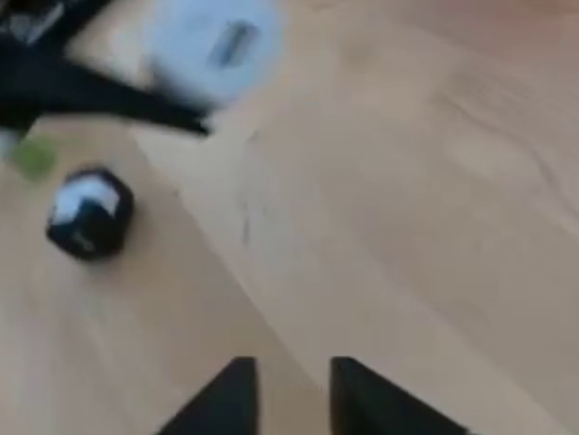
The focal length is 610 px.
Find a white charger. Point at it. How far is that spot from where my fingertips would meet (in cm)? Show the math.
Where the fingertips would meet: pixel (292, 379), depth ≈ 10.9 cm
White charger: pixel (216, 30), depth ≈ 14.8 cm
Ahead = object depth - fingertip depth = 14.8 - 10.9 = 3.9 cm
Right of the fingertips ≈ -1.5 cm
Down from the fingertips ≈ -7.9 cm
Straight-line distance = √(ahead² + right² + down²) = √(3.9² + (-1.5)² + (-7.9)²) = 8.9 cm
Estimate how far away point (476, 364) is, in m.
0.182
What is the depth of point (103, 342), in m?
0.285
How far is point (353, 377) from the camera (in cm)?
9.2
